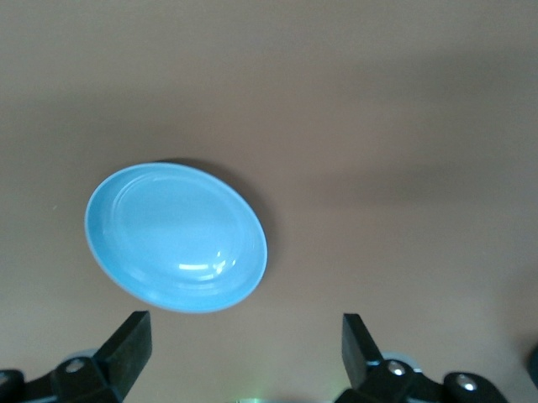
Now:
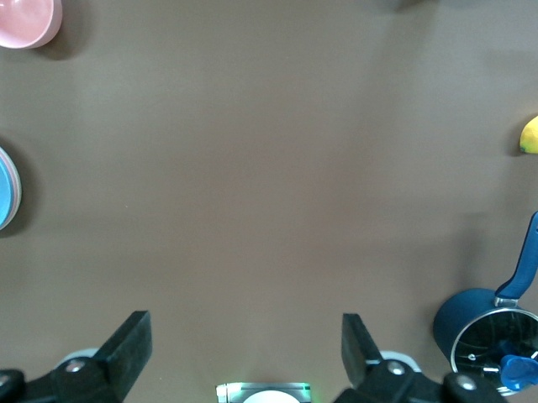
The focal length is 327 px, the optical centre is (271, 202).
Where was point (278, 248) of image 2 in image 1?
[298, 262]
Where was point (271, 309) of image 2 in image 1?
[290, 332]
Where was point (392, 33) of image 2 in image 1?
out of view
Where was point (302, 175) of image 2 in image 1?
[339, 151]
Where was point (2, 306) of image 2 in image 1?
out of view
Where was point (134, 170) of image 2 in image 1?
[47, 150]
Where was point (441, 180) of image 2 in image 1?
out of view
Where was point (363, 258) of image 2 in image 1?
[434, 274]
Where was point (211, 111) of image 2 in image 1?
[157, 33]
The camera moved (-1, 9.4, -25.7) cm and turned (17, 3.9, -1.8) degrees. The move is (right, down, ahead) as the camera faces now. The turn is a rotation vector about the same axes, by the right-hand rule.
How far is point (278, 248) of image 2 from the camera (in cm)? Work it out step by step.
Match in image 1: (298, 262)
Lens distortion: small
Without the rotation = (298, 262) rotated by (-17, -3.9, 1.8) degrees = (273, 372)
Parallax in y = 372 - 248 = 124 px
Pixels from centre = 372 - 202 = 170 px
Depth = (focal length * move down - pixels from centre * move ahead) / parallax = (327 * 9.4 - 170 * (-25.7)) / 124 = (3073.8 - (-4369)) / 124 = 7442.8 / 124 = 60.0 cm
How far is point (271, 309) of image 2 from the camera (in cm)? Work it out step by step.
Match in image 1: (290, 332)
Lens distortion: small
Without the rotation = (290, 332) rotated by (-17, -3.9, 1.8) degrees = (262, 464)
Parallax in y = 464 - 309 = 155 px
Pixels from centre = 464 - 202 = 262 px
Depth = (focal length * move down - pixels from centre * move ahead) / parallax = (327 * 9.4 - 262 * (-25.7)) / 155 = (3073.8 - (-6733.4)) / 155 = 9807.2 / 155 = 63.3 cm
